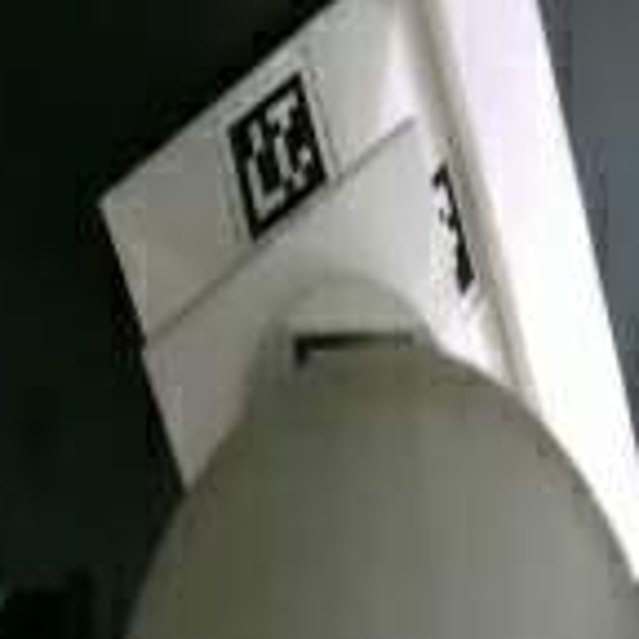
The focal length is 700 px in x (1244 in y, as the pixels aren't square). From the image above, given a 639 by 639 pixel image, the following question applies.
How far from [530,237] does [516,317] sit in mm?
12

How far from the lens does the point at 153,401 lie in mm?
197

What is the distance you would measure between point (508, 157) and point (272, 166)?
57 mm

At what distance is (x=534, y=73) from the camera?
0.158 metres

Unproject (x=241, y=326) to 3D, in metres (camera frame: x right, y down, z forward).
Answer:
(-0.014, 0.001, 0.132)

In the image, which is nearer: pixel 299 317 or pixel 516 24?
pixel 299 317

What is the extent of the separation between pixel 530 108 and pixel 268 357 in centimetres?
7.2

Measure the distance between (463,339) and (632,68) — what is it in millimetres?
91

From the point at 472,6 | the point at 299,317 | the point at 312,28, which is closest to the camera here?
the point at 299,317

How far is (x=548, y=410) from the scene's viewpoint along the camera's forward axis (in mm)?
172

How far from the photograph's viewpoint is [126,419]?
19.8 cm

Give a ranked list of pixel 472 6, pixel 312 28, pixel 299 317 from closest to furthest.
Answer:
pixel 299 317 < pixel 472 6 < pixel 312 28

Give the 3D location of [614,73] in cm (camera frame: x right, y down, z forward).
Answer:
(8.2, -3.9, 19.0)

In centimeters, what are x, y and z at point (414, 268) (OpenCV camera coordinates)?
(1.8, -0.5, 13.2)

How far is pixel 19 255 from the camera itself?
190mm

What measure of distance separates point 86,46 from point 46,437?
0.061m

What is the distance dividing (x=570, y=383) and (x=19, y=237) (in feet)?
0.469

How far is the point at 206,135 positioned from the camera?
17.8 cm

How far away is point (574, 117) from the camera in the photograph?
19.1 cm

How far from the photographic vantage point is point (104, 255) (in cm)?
19.1

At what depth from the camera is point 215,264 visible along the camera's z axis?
0.567 ft

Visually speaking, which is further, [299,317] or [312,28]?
[312,28]
